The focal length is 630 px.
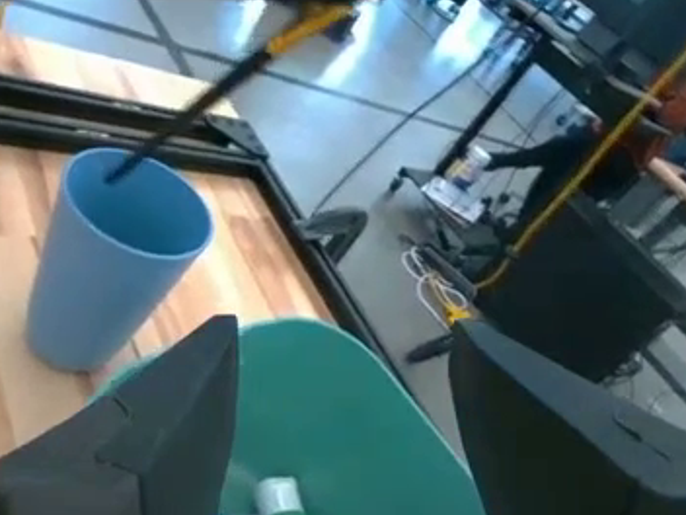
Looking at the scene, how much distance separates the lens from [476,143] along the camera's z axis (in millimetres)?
3284

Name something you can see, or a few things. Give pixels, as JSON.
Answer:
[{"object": "dark-handled brush", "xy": [203, 108]}]

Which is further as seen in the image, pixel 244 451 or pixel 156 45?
pixel 156 45

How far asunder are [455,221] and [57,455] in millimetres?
2843

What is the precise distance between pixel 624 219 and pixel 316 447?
2.638 metres

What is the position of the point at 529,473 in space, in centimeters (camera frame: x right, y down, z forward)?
(2.3, 2.7, 8.2)

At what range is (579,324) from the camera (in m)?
2.388

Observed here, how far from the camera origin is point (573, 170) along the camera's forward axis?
99.86 inches

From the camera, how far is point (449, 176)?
10.226 ft

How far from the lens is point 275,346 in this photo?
1.106 ft

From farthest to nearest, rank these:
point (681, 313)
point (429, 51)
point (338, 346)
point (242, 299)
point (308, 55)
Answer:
point (429, 51) > point (308, 55) > point (681, 313) > point (242, 299) > point (338, 346)

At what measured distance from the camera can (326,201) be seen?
2.561 m

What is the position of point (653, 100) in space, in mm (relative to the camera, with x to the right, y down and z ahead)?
(1057, -537, 2226)

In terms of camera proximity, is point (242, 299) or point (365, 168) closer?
point (242, 299)

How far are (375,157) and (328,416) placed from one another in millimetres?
2850

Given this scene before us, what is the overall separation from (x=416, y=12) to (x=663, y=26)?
145.42 inches

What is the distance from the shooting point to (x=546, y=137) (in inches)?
132.26

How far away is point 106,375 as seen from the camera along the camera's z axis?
389 mm
